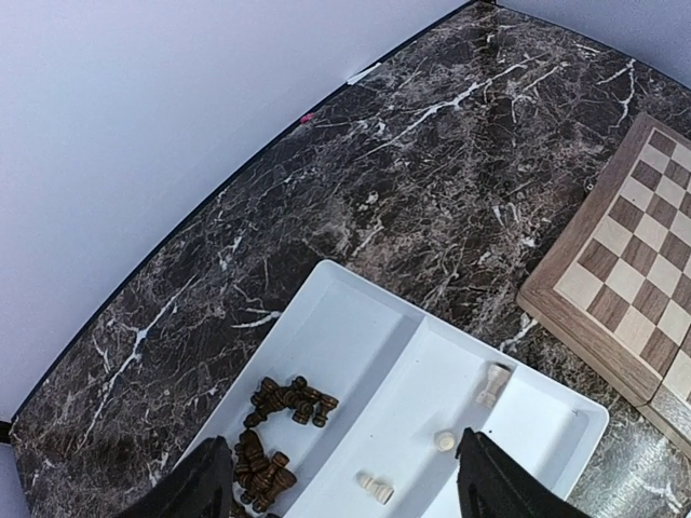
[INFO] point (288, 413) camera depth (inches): 12
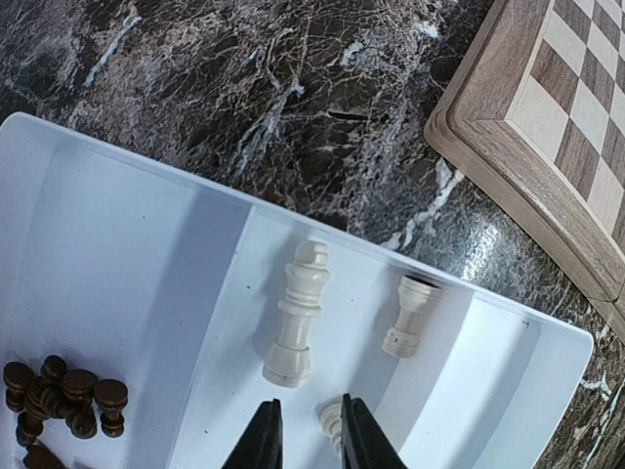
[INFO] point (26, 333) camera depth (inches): 5
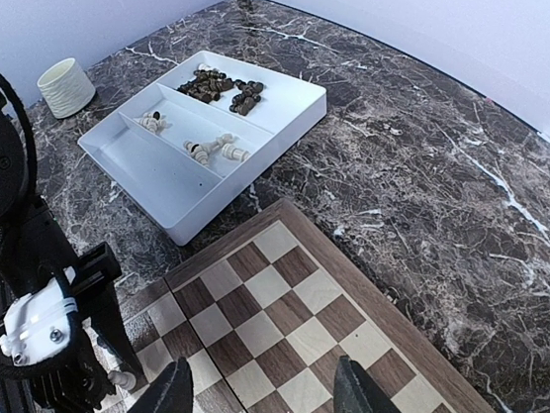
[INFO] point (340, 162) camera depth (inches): 15
